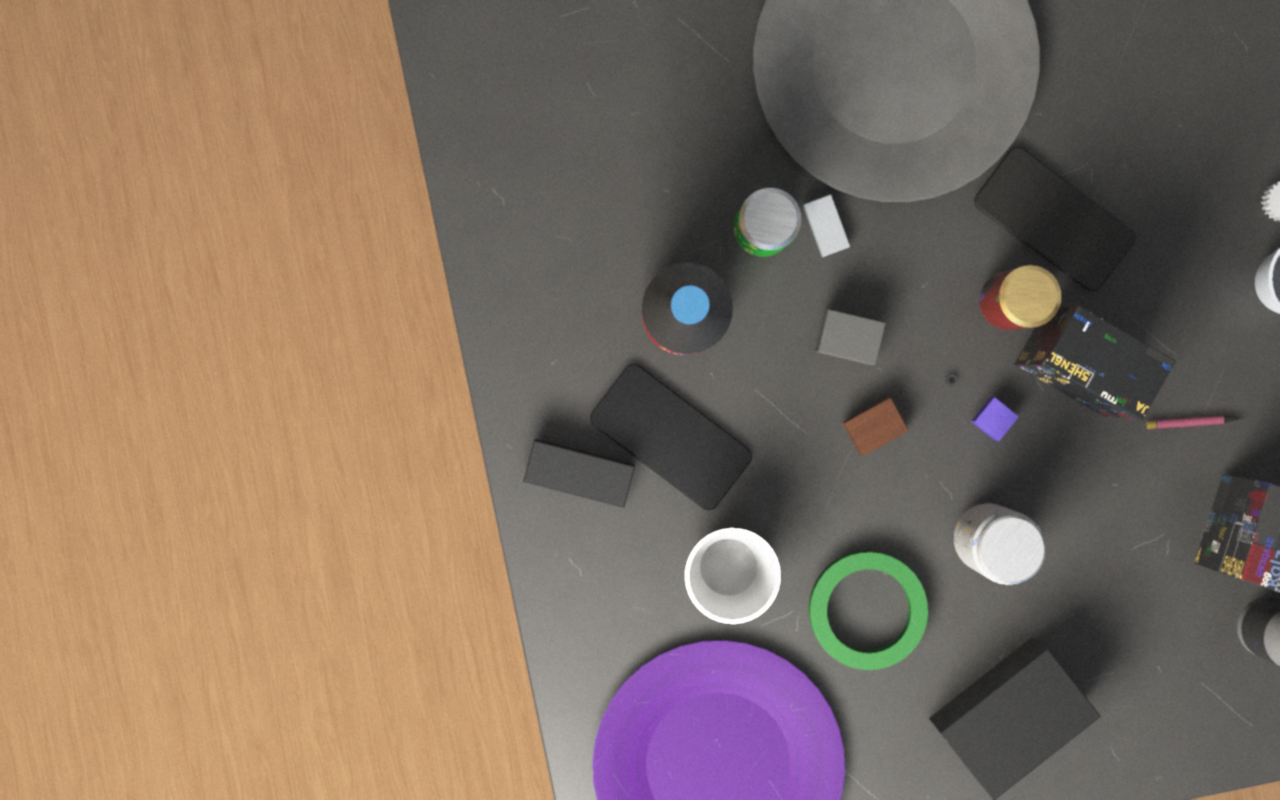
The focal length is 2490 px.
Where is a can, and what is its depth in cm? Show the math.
Pixel: (767, 222)
Edges: (742, 247), (792, 197)
Span in pixels = sqrt((792 - 742)^2 + (247 - 197)^2) = 71 px
Real span ≈ 6.2 cm
Depth = focal length * real span / span in pixels = 2490 * 6.2 / 71 = 217.4 cm
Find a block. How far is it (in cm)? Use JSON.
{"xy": [994, 418], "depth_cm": 223.2}
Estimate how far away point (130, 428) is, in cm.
310.3
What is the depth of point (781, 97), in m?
2.240
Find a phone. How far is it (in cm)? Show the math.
Pixel: (671, 437)
Edges: (609, 390), (733, 484)
Span in pixels = sqrt((733 - 609)^2 + (484 - 390)^2) = 156 px
Real span ≈ 14.1 cm
Depth = focal length * real span / span in pixels = 2490 * 14.1 / 156 = 225.1 cm
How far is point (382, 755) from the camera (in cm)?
310.8
